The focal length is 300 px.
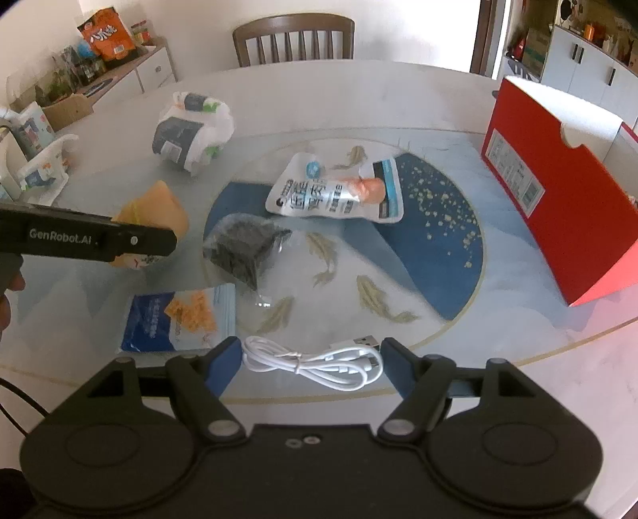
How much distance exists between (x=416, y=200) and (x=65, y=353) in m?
0.345

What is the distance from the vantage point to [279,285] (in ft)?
0.700

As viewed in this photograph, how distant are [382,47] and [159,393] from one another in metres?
1.313

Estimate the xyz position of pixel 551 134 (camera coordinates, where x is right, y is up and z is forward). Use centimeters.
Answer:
(20.2, 11.8, 17.0)

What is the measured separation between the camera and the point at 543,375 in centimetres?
16.0

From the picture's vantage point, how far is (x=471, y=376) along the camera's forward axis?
0.076 meters

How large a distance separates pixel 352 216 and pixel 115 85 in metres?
0.831

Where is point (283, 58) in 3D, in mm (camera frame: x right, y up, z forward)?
(-116, 847, 949)

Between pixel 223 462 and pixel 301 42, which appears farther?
pixel 301 42

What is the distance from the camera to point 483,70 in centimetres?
210.7

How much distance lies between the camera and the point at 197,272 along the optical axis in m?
0.224

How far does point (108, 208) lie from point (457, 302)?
363 mm

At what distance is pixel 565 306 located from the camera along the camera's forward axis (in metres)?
0.186

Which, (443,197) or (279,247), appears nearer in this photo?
(279,247)

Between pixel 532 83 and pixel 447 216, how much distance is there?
19.7cm

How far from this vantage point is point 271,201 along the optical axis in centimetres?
25.0

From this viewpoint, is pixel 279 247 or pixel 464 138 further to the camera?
pixel 464 138

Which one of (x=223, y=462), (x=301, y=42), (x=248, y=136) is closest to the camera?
(x=223, y=462)

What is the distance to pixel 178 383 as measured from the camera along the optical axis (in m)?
0.072

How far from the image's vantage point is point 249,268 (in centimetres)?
20.0

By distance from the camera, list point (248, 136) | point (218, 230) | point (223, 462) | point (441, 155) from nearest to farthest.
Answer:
point (223, 462) → point (218, 230) → point (441, 155) → point (248, 136)

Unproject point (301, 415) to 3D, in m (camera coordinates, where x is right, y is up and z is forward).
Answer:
(-0.007, -0.085, 0.164)

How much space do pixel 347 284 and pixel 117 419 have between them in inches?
6.96
